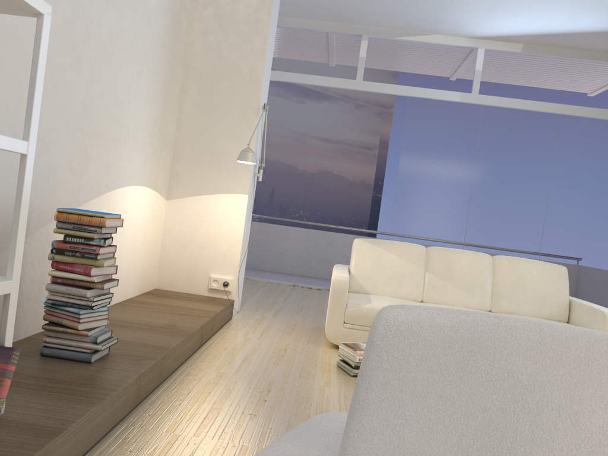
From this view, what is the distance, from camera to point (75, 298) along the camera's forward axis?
2.45 meters

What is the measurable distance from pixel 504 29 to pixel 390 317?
666 centimetres

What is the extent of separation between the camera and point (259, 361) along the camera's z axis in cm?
341

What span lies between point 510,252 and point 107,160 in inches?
214

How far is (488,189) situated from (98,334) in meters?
5.75

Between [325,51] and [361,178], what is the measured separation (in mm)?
6075

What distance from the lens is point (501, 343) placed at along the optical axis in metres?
0.78

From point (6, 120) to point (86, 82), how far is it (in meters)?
0.74

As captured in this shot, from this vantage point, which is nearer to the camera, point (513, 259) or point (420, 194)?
point (513, 259)

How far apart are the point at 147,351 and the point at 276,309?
2618mm

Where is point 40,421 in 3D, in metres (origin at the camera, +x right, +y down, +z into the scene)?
(-0.89, 0.66, 1.79)

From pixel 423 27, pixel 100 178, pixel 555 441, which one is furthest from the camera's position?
pixel 423 27

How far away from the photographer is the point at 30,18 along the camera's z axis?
7.86 ft

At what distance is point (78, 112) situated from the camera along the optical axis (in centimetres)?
293

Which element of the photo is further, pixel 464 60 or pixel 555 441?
pixel 464 60

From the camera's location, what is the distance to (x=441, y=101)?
7.02 meters

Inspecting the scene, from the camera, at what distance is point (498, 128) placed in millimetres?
6975

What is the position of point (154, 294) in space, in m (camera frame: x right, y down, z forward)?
(-1.23, 0.55, 4.34)

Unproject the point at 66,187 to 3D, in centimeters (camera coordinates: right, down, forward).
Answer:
(-131, -22, 290)

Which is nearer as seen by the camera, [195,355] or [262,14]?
[195,355]

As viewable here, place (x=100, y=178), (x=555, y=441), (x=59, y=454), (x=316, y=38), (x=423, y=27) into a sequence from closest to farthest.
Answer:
(x=555, y=441), (x=59, y=454), (x=100, y=178), (x=423, y=27), (x=316, y=38)

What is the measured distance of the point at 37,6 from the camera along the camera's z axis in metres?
1.69

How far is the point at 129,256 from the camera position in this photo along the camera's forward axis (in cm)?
394
